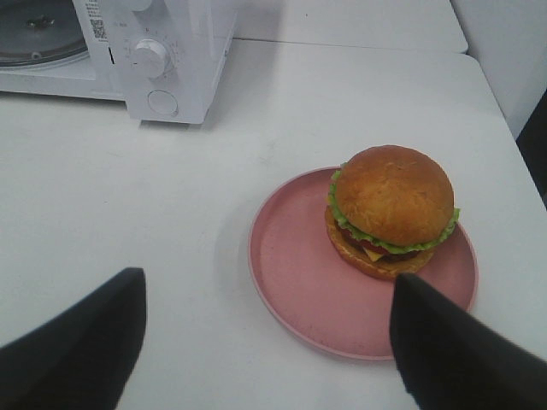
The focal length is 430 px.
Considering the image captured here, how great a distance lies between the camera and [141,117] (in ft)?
1.742

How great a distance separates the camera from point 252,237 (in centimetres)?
39.6

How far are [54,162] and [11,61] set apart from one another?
139 mm

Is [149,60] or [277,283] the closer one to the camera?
[277,283]

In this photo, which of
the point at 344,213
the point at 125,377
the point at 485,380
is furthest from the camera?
the point at 344,213

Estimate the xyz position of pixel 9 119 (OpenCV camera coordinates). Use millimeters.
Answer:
(-336, -89, 550)

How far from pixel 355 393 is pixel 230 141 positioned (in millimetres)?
316

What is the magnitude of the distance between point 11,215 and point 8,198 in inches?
1.08

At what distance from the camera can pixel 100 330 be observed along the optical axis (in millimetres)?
88

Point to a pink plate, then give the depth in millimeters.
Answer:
(299, 283), 386 millimeters

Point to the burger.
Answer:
(391,211)

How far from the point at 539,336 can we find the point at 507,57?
372 millimetres

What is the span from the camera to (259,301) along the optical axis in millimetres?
381

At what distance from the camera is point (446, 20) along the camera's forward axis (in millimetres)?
745

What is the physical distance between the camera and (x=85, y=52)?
538 mm

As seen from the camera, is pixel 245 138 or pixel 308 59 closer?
pixel 245 138

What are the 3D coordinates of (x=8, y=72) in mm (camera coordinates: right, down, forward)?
(-312, -138, 508)

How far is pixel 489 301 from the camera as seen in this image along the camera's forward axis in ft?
1.266

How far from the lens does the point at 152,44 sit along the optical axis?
0.447 metres
